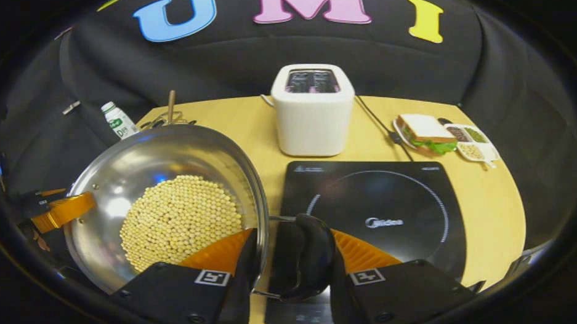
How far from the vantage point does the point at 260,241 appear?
0.386 ft

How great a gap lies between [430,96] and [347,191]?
2.367ft

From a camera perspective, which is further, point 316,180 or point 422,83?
point 422,83

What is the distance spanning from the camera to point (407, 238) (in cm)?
17.7

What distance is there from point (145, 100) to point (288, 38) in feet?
2.417

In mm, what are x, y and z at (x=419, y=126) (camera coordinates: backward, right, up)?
(-318, 285, 90)

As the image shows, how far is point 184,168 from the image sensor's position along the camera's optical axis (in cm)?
21.4

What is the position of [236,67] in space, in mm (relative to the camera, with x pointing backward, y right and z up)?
(-569, -185, 388)

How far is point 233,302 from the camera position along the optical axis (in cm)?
4.9

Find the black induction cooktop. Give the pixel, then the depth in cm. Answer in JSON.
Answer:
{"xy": [385, 203], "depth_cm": 22.1}

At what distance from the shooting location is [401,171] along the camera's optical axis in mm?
256

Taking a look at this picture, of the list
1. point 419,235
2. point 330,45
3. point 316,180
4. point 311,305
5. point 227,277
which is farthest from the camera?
point 330,45

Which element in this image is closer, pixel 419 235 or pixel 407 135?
pixel 419 235

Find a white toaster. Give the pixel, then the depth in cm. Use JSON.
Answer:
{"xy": [313, 110], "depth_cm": 25.4}

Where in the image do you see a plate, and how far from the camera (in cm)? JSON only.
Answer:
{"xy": [399, 132], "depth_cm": 36.5}

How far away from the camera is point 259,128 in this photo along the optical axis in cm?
45.3

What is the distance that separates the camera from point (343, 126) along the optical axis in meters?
0.279

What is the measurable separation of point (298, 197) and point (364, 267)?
6.88 inches

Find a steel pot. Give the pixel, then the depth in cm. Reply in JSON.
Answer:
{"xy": [157, 166], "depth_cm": 20.9}

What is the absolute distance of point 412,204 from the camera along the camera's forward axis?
212mm

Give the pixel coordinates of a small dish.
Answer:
[474, 149]

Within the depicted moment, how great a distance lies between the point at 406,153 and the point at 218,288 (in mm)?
383
